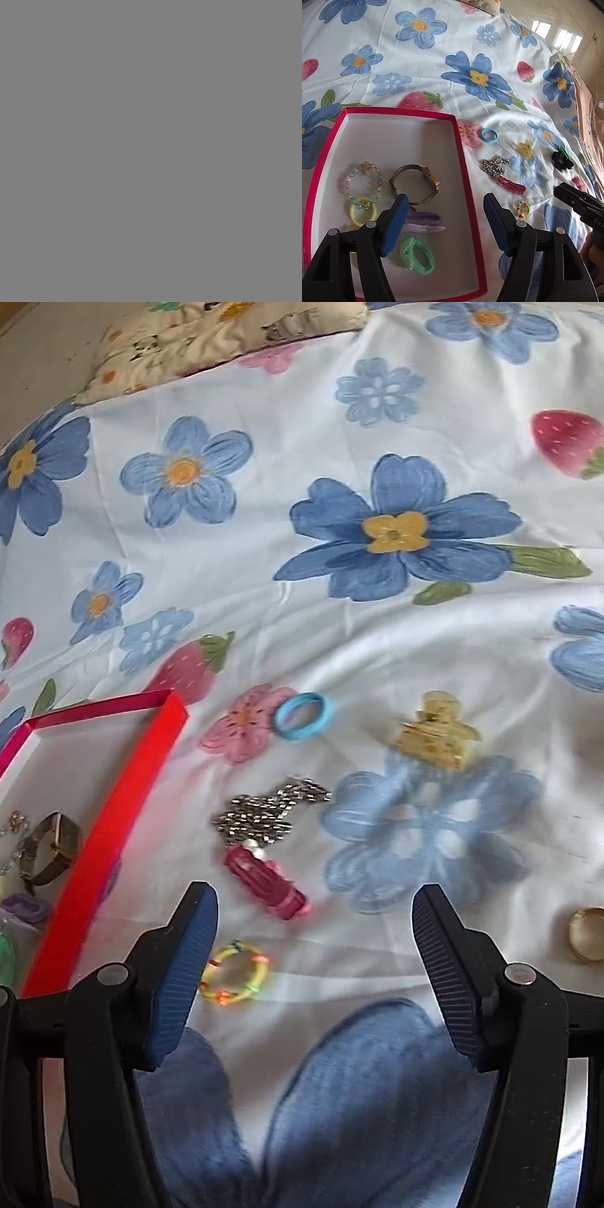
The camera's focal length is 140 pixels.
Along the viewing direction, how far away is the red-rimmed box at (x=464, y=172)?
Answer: 19.9 cm
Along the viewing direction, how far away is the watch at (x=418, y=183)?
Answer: 19.1 cm
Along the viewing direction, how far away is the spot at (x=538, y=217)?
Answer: 20.3 cm
